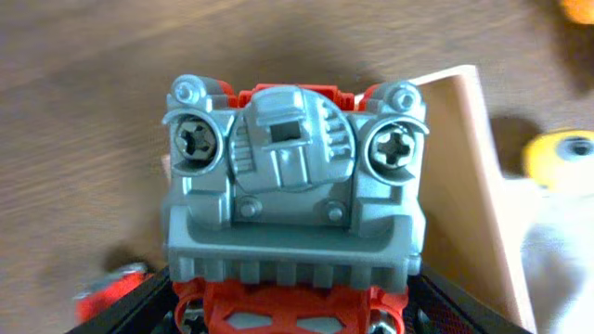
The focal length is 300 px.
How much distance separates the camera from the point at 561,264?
11.99 inches

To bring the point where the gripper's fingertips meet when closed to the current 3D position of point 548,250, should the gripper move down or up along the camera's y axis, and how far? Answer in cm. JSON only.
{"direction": "down", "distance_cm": 5.1}

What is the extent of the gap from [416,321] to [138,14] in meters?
0.30

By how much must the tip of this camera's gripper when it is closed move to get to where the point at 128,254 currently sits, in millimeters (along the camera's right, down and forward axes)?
(-157, 47, 183)

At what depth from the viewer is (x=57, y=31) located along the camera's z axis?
0.844 feet

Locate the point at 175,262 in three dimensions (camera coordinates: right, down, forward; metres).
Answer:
(-0.028, 0.022, 0.070)

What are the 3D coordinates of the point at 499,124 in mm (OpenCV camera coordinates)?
(194, -41, 287)

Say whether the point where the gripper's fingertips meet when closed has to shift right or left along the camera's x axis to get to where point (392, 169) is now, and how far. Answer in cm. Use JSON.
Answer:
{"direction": "right", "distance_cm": 2.3}

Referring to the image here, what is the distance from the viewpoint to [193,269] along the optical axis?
72 millimetres

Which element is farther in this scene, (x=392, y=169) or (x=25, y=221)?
(x=25, y=221)

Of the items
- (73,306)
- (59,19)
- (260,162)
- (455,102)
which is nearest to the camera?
(260,162)

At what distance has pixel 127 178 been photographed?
0.893 ft

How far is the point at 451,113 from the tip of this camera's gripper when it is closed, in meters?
0.15

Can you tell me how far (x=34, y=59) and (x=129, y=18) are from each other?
8.9 centimetres

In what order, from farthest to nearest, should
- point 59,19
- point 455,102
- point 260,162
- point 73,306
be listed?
point 73,306, point 59,19, point 455,102, point 260,162

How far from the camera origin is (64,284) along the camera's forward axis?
278 millimetres

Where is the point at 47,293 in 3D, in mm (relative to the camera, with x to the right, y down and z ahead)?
(-233, 117, 278)

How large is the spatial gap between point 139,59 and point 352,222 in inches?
10.49

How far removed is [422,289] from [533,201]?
0.30 metres

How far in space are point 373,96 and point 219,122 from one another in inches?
1.54

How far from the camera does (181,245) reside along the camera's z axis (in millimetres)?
68

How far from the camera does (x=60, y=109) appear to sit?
263 millimetres

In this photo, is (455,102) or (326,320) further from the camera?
(455,102)

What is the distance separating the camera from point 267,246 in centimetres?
6.8

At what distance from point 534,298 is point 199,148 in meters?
0.38

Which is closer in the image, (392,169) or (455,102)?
(392,169)

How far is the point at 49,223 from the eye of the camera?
0.27 meters
